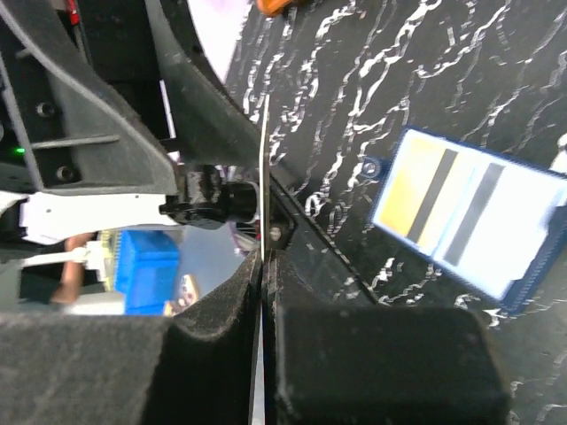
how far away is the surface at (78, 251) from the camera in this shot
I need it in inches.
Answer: 59.9
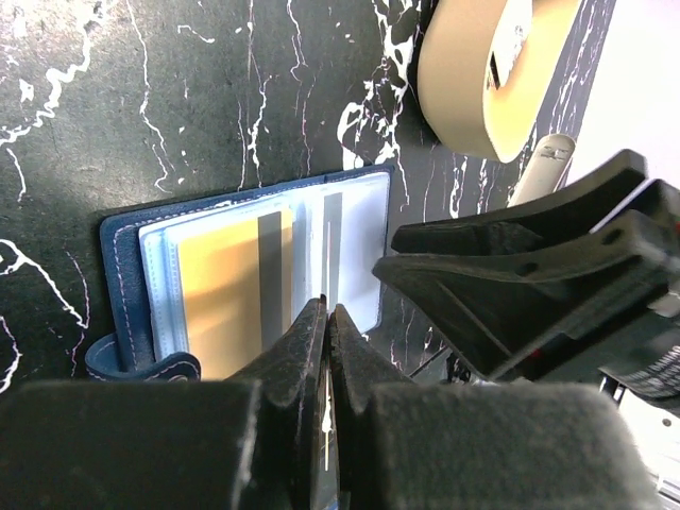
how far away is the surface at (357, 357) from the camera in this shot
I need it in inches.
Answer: 3.6
